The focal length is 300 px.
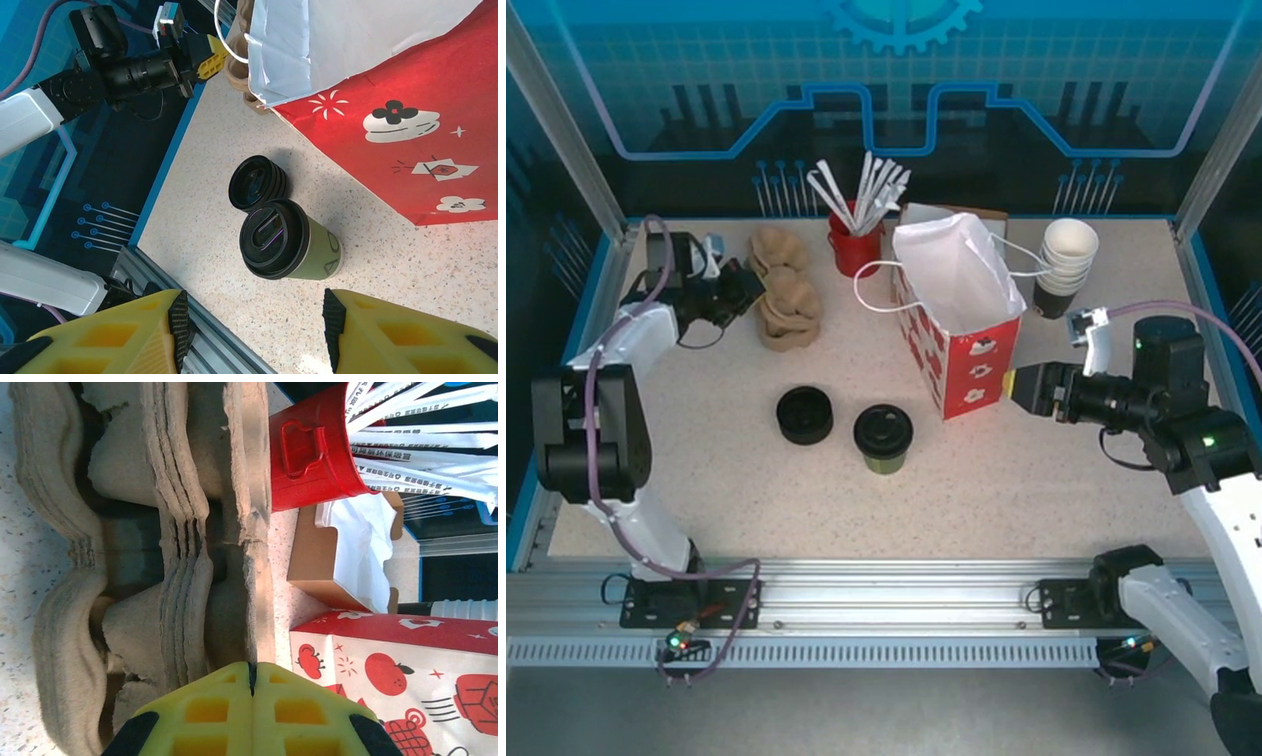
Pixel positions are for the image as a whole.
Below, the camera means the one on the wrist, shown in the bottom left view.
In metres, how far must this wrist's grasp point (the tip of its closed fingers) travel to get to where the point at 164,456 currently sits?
0.075

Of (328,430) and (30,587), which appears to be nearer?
(30,587)

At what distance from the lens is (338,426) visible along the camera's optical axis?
0.213m

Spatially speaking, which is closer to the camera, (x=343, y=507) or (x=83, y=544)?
(x=83, y=544)

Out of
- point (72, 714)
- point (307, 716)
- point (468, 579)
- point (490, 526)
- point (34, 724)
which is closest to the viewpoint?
point (307, 716)

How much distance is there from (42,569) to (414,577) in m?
0.789

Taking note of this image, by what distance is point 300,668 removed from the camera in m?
0.340

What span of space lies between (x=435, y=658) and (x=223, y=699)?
240mm

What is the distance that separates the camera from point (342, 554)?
355 millimetres

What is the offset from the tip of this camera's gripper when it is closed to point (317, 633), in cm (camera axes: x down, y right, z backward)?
(3.5, 7.1, -23.0)

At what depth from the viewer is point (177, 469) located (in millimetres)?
98

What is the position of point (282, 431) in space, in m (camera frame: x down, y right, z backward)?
(-0.109, 0.027, -0.241)

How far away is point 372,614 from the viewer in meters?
0.340

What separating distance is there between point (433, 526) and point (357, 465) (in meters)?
0.602

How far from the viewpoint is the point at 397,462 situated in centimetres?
25.6

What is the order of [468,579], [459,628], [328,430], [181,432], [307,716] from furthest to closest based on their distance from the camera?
1. [468,579]
2. [459,628]
3. [328,430]
4. [181,432]
5. [307,716]

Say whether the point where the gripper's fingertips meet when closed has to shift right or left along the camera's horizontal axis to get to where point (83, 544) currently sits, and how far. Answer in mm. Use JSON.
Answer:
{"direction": "left", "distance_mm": 80}

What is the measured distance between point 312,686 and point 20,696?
170 millimetres

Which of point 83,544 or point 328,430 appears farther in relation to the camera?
point 328,430

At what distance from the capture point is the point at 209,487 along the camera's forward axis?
4.23 inches

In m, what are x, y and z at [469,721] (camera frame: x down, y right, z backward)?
(0.119, 0.172, -0.234)

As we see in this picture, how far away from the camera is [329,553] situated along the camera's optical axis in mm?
324

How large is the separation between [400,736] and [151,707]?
0.288 metres

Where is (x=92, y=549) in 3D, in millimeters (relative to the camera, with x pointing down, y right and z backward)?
(-9, -74, -142)

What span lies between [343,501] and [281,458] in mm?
145

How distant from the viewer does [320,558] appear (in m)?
0.328

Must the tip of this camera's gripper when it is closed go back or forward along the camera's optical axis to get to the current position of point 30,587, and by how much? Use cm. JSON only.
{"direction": "forward", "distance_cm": 7.4}
